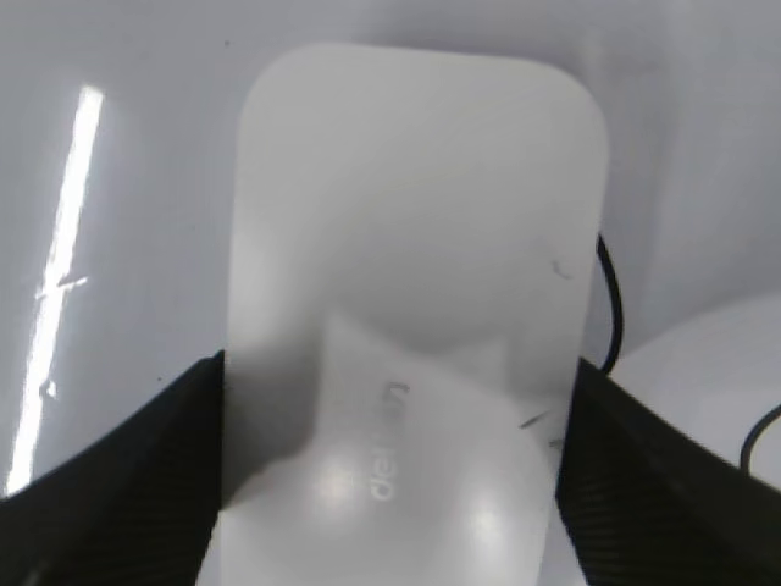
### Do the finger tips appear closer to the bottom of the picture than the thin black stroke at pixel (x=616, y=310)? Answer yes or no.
Yes

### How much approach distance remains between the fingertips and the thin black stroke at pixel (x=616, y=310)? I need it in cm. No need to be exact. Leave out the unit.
1

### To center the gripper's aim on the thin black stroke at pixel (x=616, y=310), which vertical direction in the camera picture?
up

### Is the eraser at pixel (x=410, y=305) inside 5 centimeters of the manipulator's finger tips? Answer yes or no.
Yes

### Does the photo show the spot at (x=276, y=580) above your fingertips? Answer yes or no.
No

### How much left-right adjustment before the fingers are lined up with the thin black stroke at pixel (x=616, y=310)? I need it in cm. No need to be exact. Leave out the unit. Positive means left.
-5

